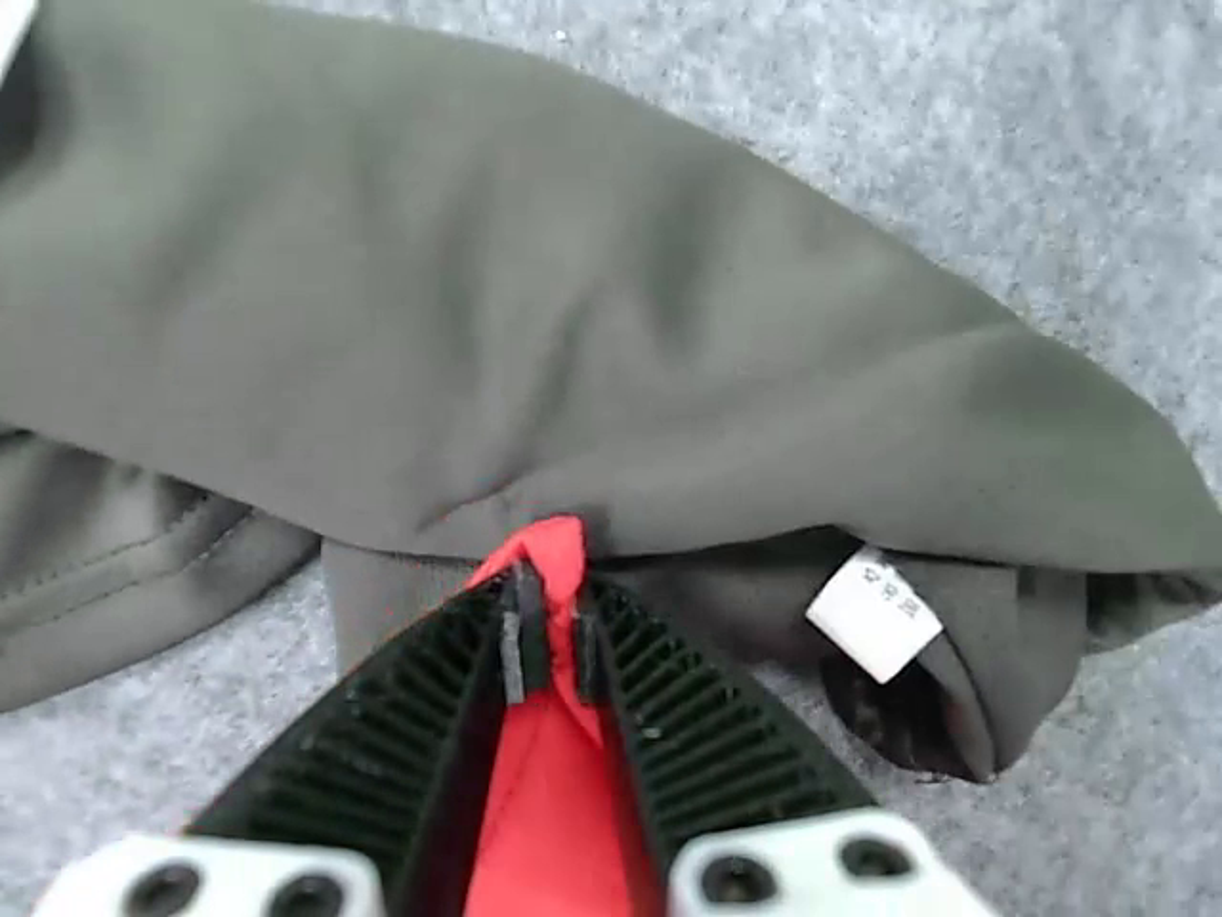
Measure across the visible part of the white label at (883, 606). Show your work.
Real span ≈ 1.4 cm
Opposite edges: (842, 648), (907, 583)
Span in pixels = √((907 - 842)² + (648 - 583)²) = 92 px
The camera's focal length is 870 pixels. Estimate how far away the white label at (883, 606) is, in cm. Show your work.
Distance = focal length · real span / span in pixels = 870 · 1.4 / 92 = 13.2 cm
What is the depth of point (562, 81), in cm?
13.7
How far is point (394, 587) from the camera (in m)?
0.148
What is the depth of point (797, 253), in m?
0.138
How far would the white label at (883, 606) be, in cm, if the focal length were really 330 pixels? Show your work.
Distance = focal length · real span / span in pixels = 330 · 1.4 / 92 = 5.0 cm
